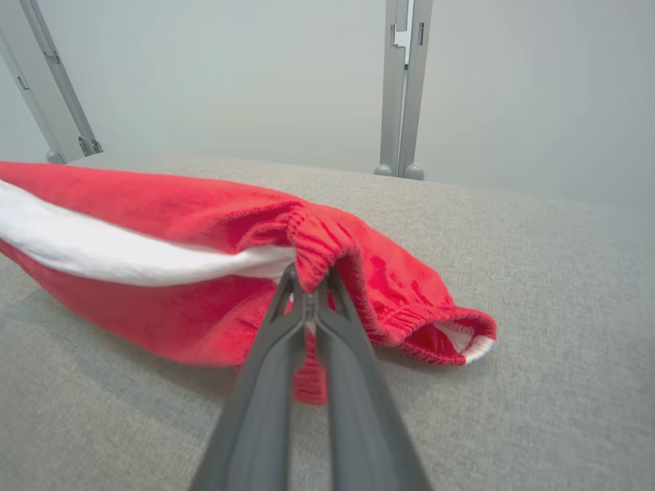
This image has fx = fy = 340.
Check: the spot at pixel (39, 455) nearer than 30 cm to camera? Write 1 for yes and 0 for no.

1

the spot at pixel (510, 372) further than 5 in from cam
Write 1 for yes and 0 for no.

1

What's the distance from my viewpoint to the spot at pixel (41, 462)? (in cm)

approximately 18.1 cm

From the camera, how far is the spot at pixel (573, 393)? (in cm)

approximately 19.9 cm

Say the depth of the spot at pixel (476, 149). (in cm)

approximately 67.6 cm

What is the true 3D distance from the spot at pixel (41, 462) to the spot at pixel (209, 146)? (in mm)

approximately 824 mm

